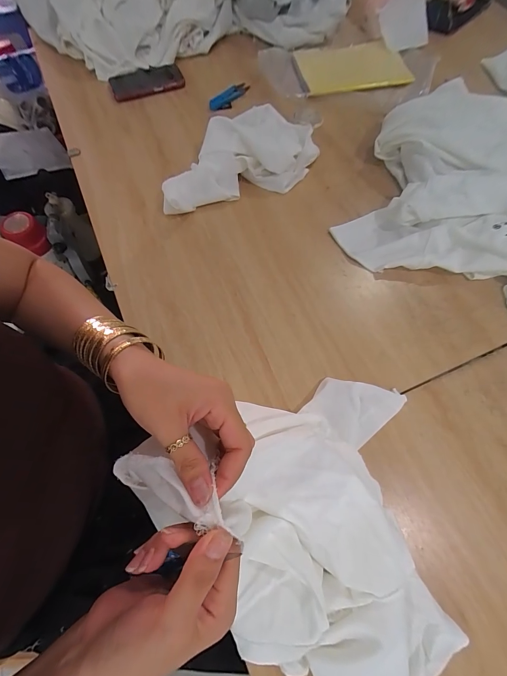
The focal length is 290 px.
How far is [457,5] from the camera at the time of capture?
771mm

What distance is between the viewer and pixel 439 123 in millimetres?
545

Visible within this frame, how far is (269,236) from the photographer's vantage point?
0.543 meters

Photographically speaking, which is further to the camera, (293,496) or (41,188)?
(41,188)

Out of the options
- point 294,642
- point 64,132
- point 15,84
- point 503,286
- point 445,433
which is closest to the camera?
point 294,642

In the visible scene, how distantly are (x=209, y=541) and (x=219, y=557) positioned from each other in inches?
0.42

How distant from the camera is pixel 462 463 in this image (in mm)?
375

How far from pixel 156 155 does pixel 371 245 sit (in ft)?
1.577

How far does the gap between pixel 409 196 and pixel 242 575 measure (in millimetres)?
592

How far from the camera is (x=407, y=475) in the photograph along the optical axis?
367mm

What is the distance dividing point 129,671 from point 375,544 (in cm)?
24.3

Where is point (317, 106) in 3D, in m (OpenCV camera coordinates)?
(0.140, -0.504, 0.678)

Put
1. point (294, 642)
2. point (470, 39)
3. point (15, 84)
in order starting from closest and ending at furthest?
point (294, 642), point (470, 39), point (15, 84)

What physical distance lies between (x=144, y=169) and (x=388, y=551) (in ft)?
2.453

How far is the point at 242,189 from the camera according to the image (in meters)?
0.589

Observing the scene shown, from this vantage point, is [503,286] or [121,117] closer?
[503,286]

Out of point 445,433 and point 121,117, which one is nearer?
point 445,433

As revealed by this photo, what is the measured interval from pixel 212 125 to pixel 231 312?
366mm

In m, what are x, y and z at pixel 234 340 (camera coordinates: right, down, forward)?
(-0.030, 0.007, 0.448)

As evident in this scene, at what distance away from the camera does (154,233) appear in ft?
1.761

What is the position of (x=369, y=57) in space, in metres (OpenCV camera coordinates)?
(0.282, -0.673, 0.756)

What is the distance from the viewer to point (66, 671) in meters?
0.151

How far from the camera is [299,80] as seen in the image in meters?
0.677
